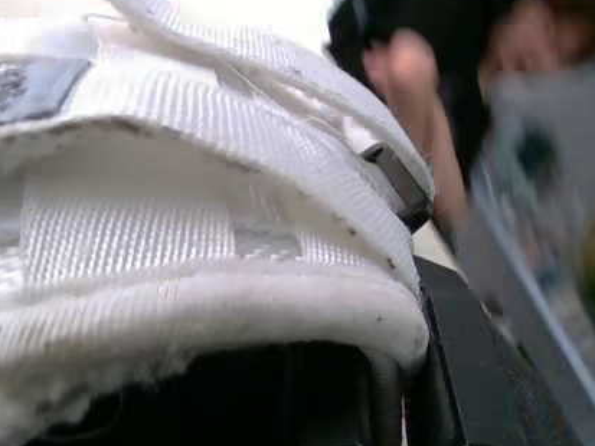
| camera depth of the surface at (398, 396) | 68 millimeters |
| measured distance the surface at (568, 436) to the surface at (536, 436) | 6 millimeters |
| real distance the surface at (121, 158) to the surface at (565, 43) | 1037 millimeters |
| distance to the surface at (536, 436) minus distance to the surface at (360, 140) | -31 millimeters |
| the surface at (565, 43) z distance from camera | 933 millimeters |
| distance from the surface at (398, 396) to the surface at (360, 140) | 42 millimeters |
